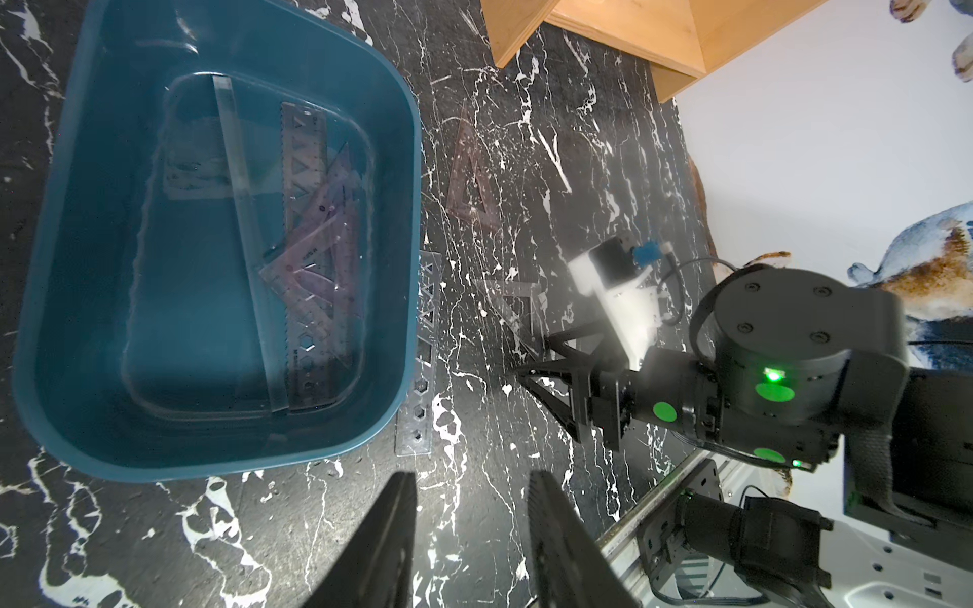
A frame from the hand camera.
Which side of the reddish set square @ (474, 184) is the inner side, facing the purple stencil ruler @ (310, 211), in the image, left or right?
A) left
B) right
A
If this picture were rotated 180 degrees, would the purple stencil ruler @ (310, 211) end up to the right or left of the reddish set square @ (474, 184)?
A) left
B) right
B
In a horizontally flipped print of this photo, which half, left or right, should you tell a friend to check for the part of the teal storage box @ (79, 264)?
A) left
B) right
B
